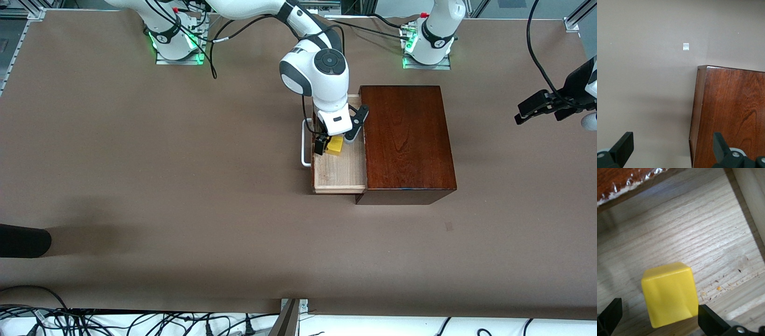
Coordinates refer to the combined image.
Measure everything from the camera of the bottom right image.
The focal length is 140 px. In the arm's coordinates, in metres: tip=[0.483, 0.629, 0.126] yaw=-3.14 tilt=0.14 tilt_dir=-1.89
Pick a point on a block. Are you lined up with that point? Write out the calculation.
Block: pixel (668, 296)
Where the gripper would land: (663, 302)
Offset right in the image ≈ 0.006 m
Offset up in the image ≈ 0.018 m
Image right, in the arm's axes = (cos(yaw), sin(yaw)) = (cos(-3.14), sin(-3.14)) = (-1.000, -0.002)
Image up, in the arm's axes = (-sin(yaw), cos(yaw)) = (0.002, -1.000)
Move = offset right × image right + offset up × image up = 0.006 × (-1.000, -0.002) + 0.018 × (0.002, -1.000) = (-0.006, -0.018) m
Goal = tip + move = (0.483, 0.629) + (-0.006, -0.018) = (0.477, 0.611) m
Length of the move = √((-0.006)² + (-0.018)²) = 0.019 m
Lined up (within 0.02 m)? 0.019 < 0.02, so yes
